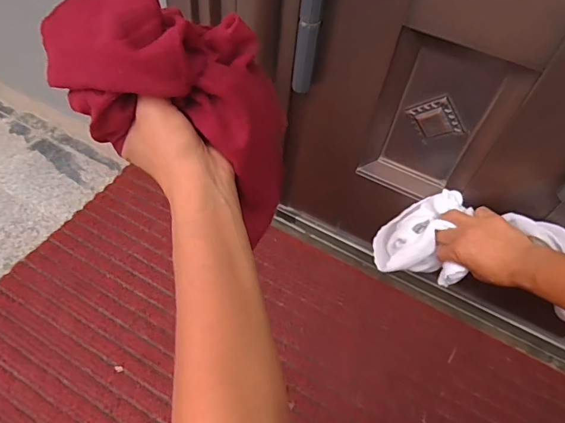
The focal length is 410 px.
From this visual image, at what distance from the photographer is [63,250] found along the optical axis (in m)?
0.737

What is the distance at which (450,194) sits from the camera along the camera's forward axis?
571 millimetres

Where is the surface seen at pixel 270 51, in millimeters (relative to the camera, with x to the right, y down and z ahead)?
(-17, -216, 549)

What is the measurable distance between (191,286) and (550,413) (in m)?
0.657

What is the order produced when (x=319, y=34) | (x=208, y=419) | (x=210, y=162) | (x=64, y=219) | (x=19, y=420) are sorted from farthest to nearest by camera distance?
(x=64, y=219) → (x=19, y=420) → (x=319, y=34) → (x=210, y=162) → (x=208, y=419)

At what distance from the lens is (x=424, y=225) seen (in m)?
0.585

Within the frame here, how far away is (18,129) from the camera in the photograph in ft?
2.987

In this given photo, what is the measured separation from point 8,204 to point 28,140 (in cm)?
17.7

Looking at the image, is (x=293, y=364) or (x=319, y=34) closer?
(x=319, y=34)

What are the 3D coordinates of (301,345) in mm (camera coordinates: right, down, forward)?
(31, 217, 674)

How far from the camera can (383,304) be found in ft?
2.372

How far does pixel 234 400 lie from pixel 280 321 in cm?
44.9

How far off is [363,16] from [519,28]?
165mm

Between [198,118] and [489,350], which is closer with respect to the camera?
[198,118]

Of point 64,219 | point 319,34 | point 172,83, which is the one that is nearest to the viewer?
point 172,83

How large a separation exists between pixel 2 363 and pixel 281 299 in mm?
428

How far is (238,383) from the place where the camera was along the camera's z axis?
0.256 m

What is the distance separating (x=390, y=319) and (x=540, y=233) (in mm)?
288

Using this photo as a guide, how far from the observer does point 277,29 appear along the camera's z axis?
0.526 m

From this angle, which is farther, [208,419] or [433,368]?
[433,368]

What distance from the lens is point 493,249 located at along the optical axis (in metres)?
0.503

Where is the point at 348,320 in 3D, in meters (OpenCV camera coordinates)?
(0.112, 0.185, 0.704)

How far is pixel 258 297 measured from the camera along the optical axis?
0.292 metres
